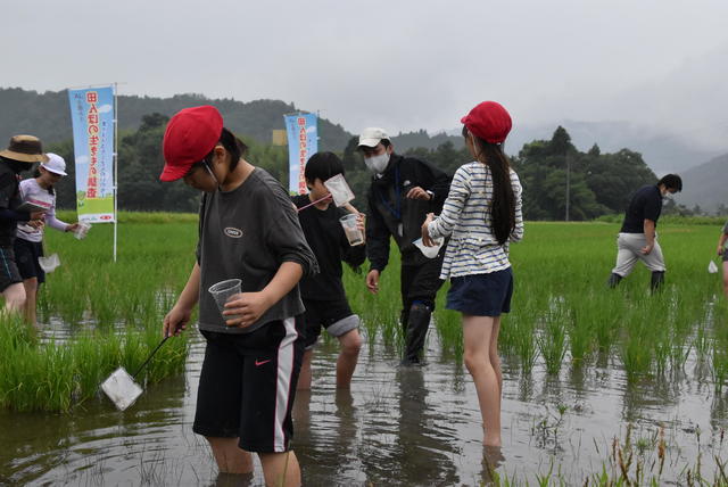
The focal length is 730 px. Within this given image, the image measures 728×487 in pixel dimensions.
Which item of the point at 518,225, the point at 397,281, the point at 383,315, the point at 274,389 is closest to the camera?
the point at 274,389

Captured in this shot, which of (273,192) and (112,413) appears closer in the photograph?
(273,192)

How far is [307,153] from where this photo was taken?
1730 centimetres

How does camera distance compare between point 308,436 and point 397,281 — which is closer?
point 308,436

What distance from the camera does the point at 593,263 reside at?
1095 centimetres

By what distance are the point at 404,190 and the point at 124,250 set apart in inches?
367

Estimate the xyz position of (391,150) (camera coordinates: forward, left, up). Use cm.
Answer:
(459, -17, 58)

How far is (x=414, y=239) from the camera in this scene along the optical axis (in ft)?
14.9

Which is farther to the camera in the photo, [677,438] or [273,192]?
[677,438]

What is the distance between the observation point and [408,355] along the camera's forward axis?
474 centimetres

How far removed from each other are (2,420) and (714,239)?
18976 millimetres

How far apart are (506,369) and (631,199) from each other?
3605mm

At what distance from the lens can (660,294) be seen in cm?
685

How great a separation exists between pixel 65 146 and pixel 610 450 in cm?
7417

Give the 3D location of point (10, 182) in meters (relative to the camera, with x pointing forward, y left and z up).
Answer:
(4.27, 2.06, 0.35)

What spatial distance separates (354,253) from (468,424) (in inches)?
39.1

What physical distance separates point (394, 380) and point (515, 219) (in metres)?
1.67

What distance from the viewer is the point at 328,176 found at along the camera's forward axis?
11.7 ft

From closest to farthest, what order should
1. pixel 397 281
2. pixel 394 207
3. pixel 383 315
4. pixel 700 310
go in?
pixel 394 207 → pixel 383 315 → pixel 700 310 → pixel 397 281

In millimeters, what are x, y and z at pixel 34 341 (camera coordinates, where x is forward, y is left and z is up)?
(4266, 1915, -572)

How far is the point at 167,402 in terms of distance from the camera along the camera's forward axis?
379 cm

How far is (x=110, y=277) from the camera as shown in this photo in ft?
26.1

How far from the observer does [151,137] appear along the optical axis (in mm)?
65312
